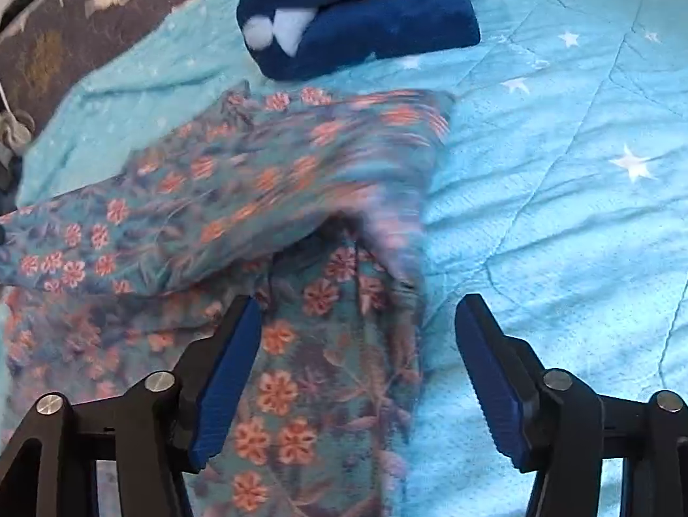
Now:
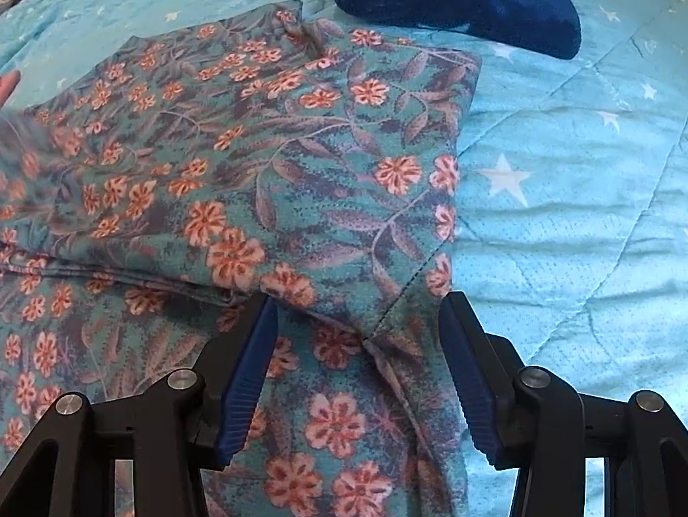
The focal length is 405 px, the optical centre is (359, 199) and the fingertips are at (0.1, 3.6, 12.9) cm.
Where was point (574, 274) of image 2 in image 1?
[467, 239]
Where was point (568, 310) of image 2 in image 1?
[466, 271]
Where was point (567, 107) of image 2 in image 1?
[472, 90]
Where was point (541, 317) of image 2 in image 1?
[437, 283]
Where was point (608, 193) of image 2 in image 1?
[513, 155]
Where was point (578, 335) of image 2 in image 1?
[476, 291]
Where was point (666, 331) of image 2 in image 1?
[587, 266]
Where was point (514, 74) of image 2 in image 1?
[421, 80]
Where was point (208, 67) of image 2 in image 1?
[190, 160]
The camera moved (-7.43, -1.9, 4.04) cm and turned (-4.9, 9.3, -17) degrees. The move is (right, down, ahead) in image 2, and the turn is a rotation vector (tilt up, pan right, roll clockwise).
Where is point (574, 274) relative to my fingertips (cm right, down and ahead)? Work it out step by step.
Match in image 1: (467, 239)
Lens distortion: too large to triangulate
Depth: about 15.3 cm
Right of the camera: about 9.1 cm
Down from the camera: about 3.2 cm
Offset = (right, down, depth) - fingertips = (9.1, 3.2, 15.3) - (0.1, 3.6, 12.9) = (9.0, -0.4, 2.4) cm
Between the fingers? no
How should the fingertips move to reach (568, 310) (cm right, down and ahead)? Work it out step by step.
Match in image 1: (466, 271)
Lens distortion: too large to triangulate
Depth: about 14.3 cm
Right of the camera: about 8.4 cm
Down from the camera: about 4.4 cm
Offset = (right, down, depth) - fingertips = (8.4, 4.4, 14.3) - (0.1, 3.6, 12.9) = (8.3, 0.8, 1.4) cm
Between the fingers? no
